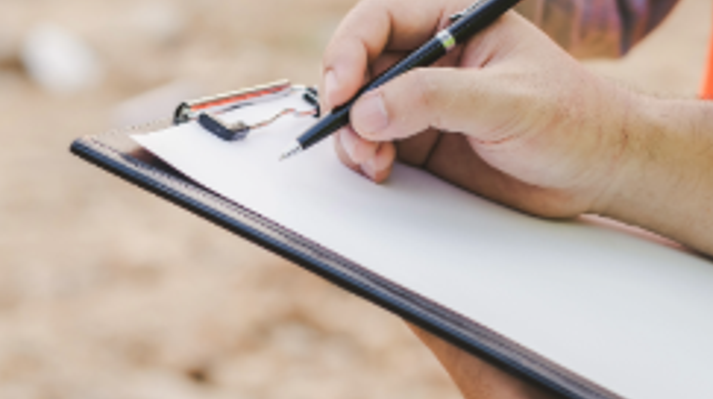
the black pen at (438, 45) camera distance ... 80 centimeters
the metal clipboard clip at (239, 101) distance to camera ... 84 centimeters
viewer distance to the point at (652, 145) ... 82 centimeters
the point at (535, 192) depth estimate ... 81 centimeters
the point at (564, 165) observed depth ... 79 centimeters
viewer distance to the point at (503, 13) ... 83 centimeters
